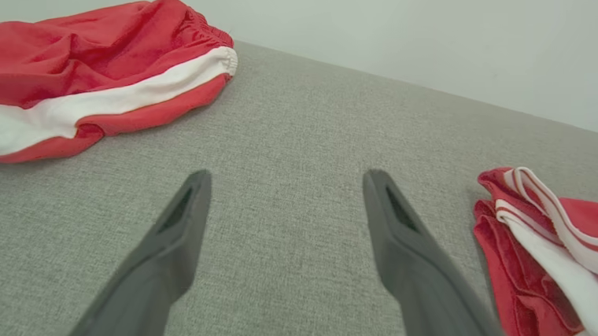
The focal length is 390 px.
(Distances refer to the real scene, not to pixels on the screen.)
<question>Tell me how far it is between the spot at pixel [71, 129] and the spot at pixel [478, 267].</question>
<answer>244 millimeters</answer>
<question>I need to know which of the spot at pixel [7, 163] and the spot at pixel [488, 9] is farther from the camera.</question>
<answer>the spot at pixel [488, 9]</answer>
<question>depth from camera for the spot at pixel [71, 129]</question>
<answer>218 millimeters</answer>
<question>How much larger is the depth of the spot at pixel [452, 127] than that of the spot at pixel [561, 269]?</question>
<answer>148 millimeters</answer>
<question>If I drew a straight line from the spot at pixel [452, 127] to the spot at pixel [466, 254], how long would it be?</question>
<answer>153 millimeters</answer>
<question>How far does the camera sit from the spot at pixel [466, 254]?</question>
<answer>224 millimeters</answer>
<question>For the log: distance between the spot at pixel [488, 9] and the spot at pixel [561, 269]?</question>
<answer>473 millimeters</answer>
